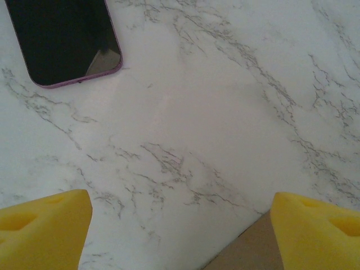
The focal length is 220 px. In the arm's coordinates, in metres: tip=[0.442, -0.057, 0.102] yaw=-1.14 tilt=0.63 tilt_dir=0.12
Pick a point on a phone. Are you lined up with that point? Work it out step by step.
Phone: pixel (62, 39)
Spot straight below the gripper: (158, 178)
Offset right in the image: about -0.078 m
Offset up in the image: about 0.108 m
Image right, in the arm's axes = (cos(yaw), sin(yaw)) = (cos(-1.14), sin(-1.14)) = (0.418, -0.909)
Image up, in the arm's axes = (-sin(yaw), cos(yaw)) = (0.909, 0.418)
Move = offset right * image right + offset up * image up = -0.078 * (0.418, -0.909) + 0.108 * (0.909, 0.418) = (0.066, 0.116) m
Target = tip + move = (0.442, -0.057) + (0.066, 0.116) = (0.508, 0.059) m
Distance to move = sqrt(0.066^2 + 0.116^2) = 0.133 m
Lined up (within 0.02 m)? 0.133 >= 0.02, so no
